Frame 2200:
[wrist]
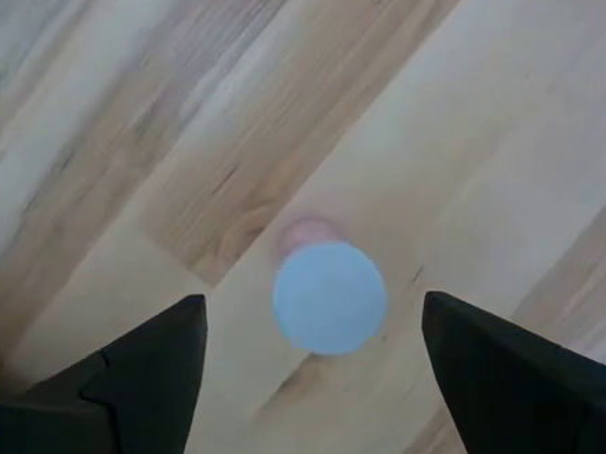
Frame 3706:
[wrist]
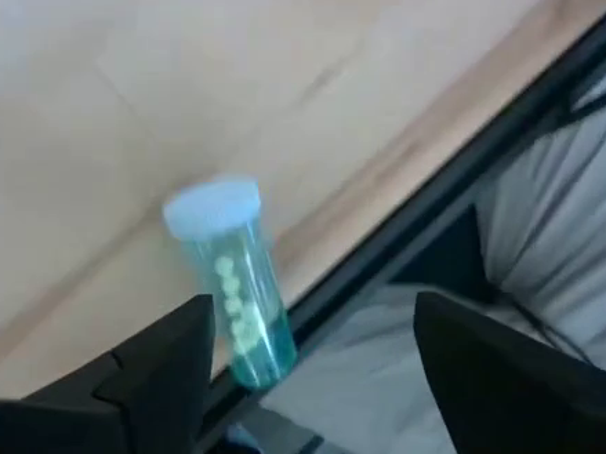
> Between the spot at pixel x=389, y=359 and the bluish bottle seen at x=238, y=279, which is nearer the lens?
The bluish bottle seen at x=238, y=279, it seems.
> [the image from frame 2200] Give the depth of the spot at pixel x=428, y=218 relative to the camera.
0.166 metres.
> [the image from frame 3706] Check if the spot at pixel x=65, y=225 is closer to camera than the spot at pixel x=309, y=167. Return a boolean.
True
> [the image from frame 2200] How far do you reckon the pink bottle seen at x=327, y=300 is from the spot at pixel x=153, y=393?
Estimated: 0.046 metres.
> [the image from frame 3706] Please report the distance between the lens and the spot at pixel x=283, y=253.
Roughly 0.152 metres.
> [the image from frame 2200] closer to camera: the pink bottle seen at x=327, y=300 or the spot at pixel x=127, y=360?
The closer one is the spot at pixel x=127, y=360.
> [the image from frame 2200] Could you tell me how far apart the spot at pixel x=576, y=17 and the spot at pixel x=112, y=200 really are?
roughly 0.173 metres
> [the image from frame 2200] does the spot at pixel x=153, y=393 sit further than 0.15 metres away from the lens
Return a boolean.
False
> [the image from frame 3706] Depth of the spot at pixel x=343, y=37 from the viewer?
The depth is 0.138 metres.
